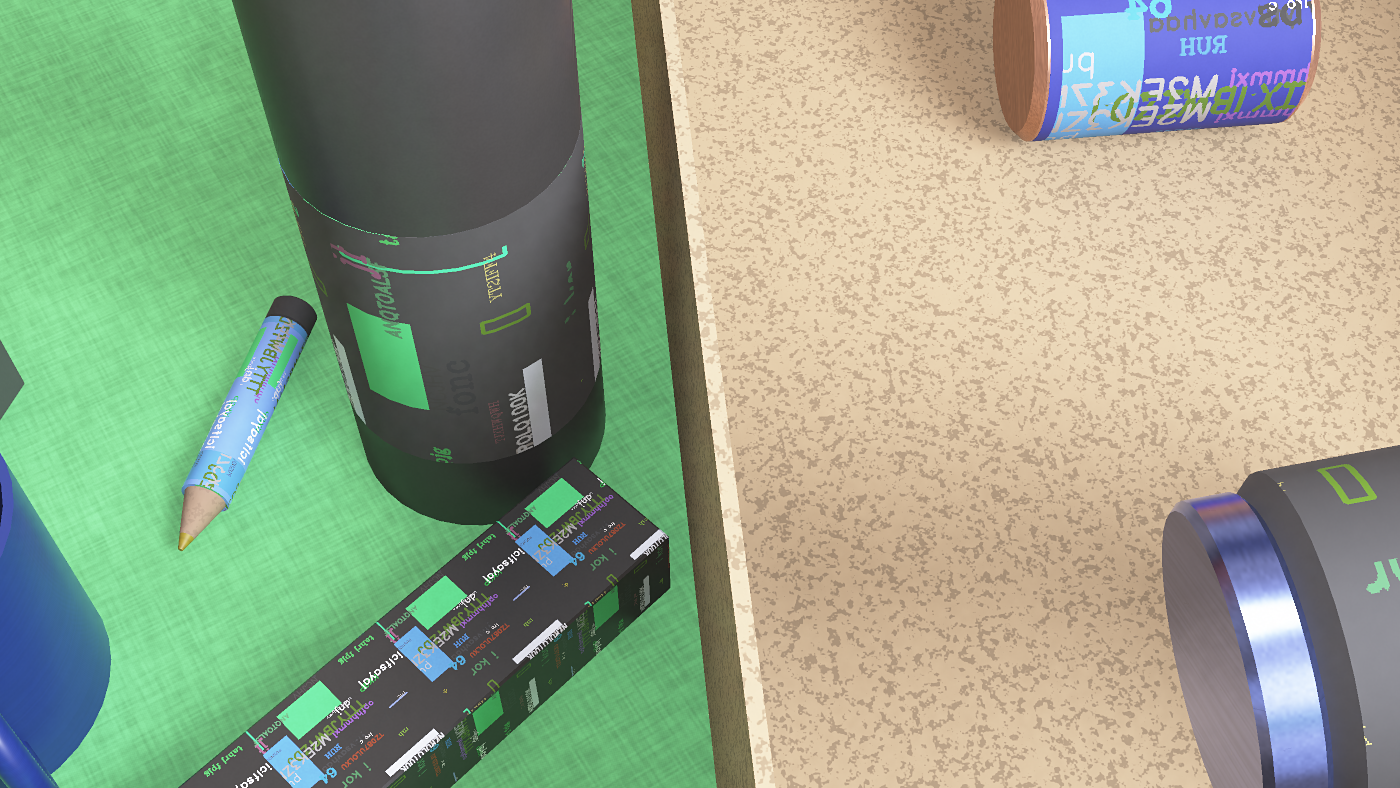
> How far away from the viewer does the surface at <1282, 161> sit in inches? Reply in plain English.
The depth of the surface at <1282, 161> is 27.3 inches.
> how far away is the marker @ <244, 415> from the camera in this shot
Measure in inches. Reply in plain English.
The depth of the marker @ <244, 415> is 23.9 inches.
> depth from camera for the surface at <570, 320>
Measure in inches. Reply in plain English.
The distance from the camera to the surface at <570, 320> is 21.2 inches.
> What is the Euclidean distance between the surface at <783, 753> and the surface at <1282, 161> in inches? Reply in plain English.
The real-world distance between the surface at <783, 753> and the surface at <1282, 161> is approximately 12.9 inches.
